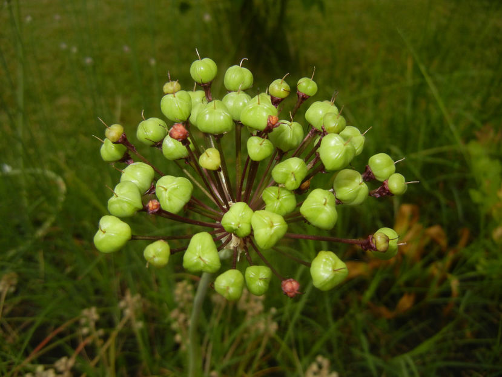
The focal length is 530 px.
Distance from the unripe seed pod at (201, 254) to the spot at pixel (233, 220)? [mm] -> 12mm
What is the Euclidean distance between the spot at pixel (112, 142) and the spot at pixel (220, 236)? [mm] -> 42mm
Need depth of the unripe seed pod at (201, 254) from the camera. [mm] -> 135mm
How far from the camera would you say the spot at pixel (256, 271) is? [mm] -> 141mm
What's the depth to the spot at pixel (112, 142)? [mm] -> 154mm
